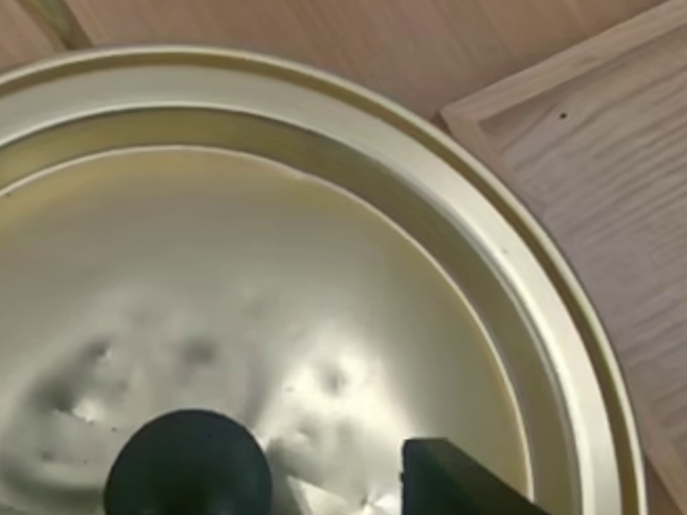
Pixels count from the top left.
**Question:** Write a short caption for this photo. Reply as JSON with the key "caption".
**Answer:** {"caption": "A dented, round gold-coloured metal object on a wooden surface"}

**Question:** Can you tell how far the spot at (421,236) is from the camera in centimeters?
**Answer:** ~16.7 cm

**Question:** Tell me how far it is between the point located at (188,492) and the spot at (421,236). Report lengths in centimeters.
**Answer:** ~7.4 cm

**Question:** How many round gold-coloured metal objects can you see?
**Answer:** You can see one round gold-coloured metal object.

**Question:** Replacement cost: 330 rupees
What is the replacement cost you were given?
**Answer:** The replacement cost is 330 rupees.

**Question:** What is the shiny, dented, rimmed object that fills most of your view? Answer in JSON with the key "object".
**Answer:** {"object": "round metal lid or tray"}

